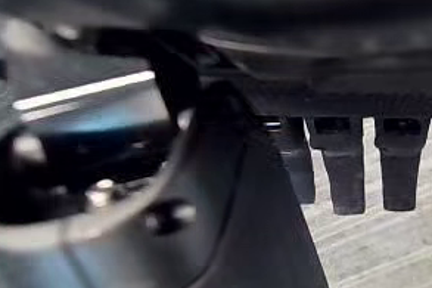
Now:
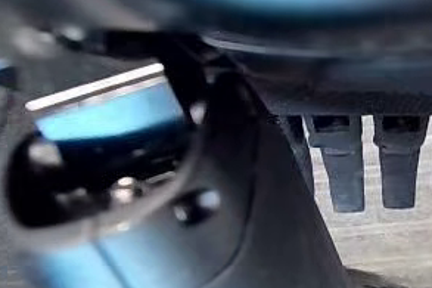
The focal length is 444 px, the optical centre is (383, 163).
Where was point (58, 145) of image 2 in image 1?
moved
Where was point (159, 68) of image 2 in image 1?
moved
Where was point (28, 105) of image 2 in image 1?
on the gripper
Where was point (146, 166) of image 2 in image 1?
on the gripper
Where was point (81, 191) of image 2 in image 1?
on the gripper
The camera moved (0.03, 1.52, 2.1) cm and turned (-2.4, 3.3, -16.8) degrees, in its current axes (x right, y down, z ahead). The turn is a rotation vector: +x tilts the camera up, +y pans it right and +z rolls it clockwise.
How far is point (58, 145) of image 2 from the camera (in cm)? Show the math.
Same point in image 1: it moved, so can't triangulate
Depth ~ 5.4 cm
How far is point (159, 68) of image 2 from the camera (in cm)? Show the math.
Same point in image 1: it moved, so can't triangulate
Depth ~ 5.4 cm
